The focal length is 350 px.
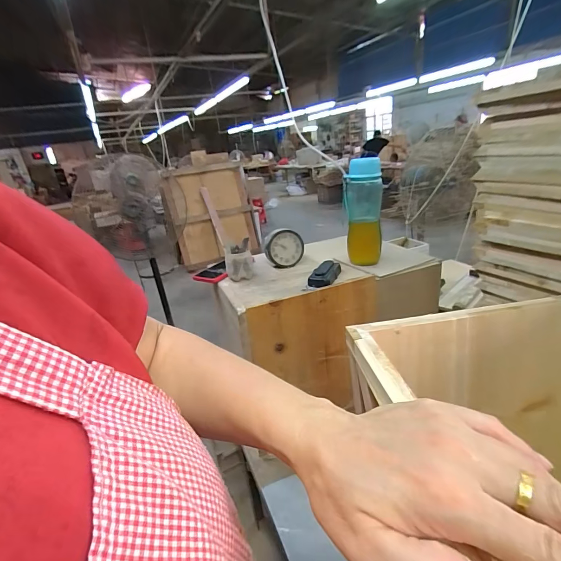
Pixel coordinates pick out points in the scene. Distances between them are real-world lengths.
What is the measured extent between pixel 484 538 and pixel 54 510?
0.18 m

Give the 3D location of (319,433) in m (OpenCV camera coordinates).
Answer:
(0.024, 0.095, 0.215)

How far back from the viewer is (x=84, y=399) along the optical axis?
179 millimetres

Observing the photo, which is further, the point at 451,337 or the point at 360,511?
the point at 451,337

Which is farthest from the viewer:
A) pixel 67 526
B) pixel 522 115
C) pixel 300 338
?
pixel 300 338

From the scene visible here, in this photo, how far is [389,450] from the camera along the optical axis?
191 millimetres

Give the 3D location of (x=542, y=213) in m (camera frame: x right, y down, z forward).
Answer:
(0.356, -0.091, 0.473)

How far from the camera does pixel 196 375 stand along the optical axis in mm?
302

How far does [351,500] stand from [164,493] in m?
0.09

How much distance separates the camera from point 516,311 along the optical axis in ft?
1.18

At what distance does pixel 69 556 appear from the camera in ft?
0.42

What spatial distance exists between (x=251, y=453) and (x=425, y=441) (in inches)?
26.31

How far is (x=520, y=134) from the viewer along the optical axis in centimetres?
46.6

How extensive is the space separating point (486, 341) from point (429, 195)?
137.0cm

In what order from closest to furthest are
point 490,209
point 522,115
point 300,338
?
point 522,115
point 490,209
point 300,338

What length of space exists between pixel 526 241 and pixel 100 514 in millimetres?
575

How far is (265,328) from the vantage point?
0.68m

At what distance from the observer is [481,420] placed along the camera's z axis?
0.678 ft

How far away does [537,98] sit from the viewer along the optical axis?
43.3 centimetres

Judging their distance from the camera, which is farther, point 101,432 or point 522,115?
point 522,115

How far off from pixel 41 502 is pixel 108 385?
70 millimetres

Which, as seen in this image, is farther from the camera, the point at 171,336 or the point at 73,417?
the point at 171,336

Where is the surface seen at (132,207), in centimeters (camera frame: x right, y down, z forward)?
(-72.4, -35.6, 169.8)
